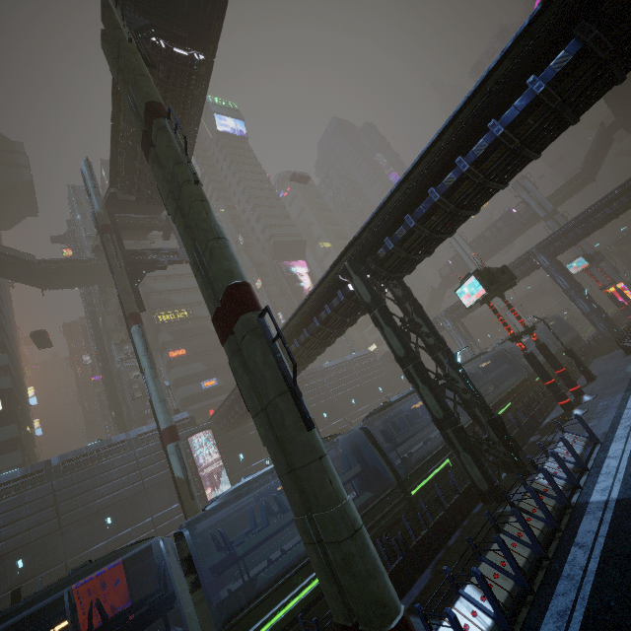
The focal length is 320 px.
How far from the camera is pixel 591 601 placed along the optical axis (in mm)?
6352

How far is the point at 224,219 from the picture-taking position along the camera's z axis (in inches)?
2805

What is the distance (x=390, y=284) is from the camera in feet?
56.6

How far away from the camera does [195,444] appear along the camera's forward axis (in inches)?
1276

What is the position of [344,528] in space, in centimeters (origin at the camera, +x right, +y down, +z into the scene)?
(67, 489, 723)

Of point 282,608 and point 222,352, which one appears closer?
point 282,608

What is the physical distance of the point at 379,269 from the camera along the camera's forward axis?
14.7 m

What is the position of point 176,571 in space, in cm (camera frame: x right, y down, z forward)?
(-1173, 2167, 2672)

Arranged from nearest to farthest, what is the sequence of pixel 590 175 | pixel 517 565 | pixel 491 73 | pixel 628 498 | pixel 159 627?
pixel 517 565 → pixel 628 498 → pixel 491 73 → pixel 159 627 → pixel 590 175

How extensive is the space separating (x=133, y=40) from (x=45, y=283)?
1550 inches

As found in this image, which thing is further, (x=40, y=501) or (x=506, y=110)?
(x=40, y=501)

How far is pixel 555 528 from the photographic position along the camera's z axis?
878 cm

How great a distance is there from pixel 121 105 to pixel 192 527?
27.5 meters

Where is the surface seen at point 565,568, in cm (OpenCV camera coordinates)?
(594, 601, 749)

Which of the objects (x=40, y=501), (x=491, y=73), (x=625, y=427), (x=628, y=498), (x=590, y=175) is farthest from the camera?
(x=590, y=175)

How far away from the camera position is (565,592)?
6.88m

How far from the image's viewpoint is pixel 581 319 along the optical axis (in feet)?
227

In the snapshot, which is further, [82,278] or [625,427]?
[82,278]

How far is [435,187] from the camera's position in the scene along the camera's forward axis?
476 inches

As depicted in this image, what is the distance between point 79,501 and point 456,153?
35500 mm

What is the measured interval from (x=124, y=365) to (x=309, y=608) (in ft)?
140

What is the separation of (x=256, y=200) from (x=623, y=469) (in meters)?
74.6

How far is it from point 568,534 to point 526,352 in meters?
11.8
